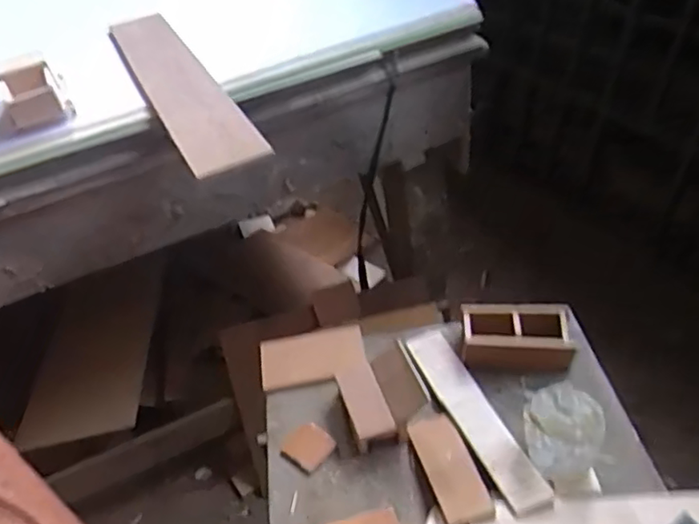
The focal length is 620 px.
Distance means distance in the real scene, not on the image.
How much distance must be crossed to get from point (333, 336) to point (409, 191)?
0.481m

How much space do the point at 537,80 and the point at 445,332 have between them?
1242 mm

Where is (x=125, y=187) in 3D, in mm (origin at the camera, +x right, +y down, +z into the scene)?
(-289, -97, 800)

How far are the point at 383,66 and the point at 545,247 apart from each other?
2.857 feet

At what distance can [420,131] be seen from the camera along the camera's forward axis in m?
0.982

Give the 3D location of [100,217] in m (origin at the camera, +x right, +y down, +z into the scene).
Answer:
(-0.324, -0.058, 0.805)

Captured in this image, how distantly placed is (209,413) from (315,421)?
59.6 centimetres

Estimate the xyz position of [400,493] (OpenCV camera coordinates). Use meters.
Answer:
(0.045, 0.204, 0.546)

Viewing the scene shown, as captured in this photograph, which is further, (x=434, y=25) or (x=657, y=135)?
(x=657, y=135)

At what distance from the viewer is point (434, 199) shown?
3.809ft

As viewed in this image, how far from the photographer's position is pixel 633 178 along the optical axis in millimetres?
1598

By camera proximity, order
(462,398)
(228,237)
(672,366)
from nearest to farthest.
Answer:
1. (462,398)
2. (672,366)
3. (228,237)

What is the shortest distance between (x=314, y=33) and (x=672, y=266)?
3.278ft

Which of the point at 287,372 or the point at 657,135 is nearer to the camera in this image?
the point at 287,372

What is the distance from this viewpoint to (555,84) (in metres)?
1.674

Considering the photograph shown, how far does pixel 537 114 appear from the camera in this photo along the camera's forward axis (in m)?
1.720

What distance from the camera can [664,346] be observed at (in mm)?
1368

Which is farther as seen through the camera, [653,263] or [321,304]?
[653,263]

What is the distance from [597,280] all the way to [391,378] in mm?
1072

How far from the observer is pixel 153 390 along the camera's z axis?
1.223m

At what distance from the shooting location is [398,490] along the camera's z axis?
1.796ft

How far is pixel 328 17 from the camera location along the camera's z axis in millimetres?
1377

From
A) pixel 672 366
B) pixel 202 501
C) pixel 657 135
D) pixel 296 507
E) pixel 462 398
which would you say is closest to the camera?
pixel 296 507
